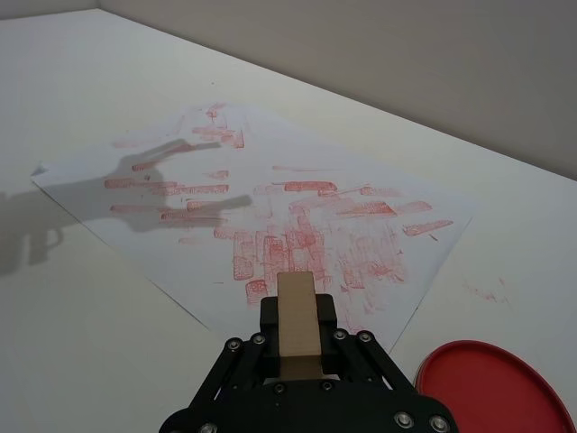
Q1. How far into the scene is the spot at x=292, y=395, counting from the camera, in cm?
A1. 10.6 centimetres

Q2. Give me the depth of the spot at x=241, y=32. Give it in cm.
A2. 48.5 centimetres

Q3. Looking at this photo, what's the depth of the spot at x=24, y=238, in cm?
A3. 22.7 centimetres

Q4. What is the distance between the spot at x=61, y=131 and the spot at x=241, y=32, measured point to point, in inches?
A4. 10.9 inches

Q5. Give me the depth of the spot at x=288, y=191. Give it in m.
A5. 0.276 metres

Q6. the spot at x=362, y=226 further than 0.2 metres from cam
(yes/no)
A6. yes

